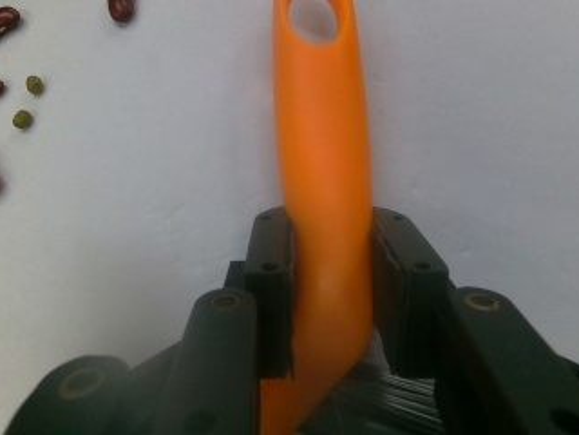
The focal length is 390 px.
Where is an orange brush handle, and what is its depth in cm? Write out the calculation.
Position in the image: (322, 149)
Opposite edges: (315, 404), (327, 44)
Size in the image = √((327 − 315)² + (404 − 44)²) = 360 px
Physical size ≈ 7.7 cm
Depth = focal length × physical size / size in the image = 390 × 7.7 / 360 = 8.3 cm
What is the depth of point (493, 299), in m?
0.067
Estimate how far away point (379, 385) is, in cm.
8.3
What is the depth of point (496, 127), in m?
0.118
